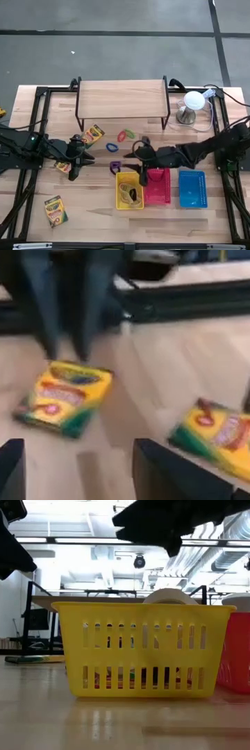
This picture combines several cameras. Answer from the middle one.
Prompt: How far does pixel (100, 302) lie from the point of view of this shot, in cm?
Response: Pixel (100, 302) has a depth from the camera of 23.6 cm.

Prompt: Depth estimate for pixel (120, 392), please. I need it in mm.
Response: Pixel (120, 392) is at a depth of 437 mm.

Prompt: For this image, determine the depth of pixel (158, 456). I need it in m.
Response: The depth of pixel (158, 456) is 0.094 m.

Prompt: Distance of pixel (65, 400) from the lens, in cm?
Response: Measured from the camera, pixel (65, 400) is 40.2 cm away.

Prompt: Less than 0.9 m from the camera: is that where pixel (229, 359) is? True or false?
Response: true

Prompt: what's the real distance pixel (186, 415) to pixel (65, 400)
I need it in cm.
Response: The Euclidean distance from pixel (186, 415) to pixel (65, 400) measures 11.8 cm.

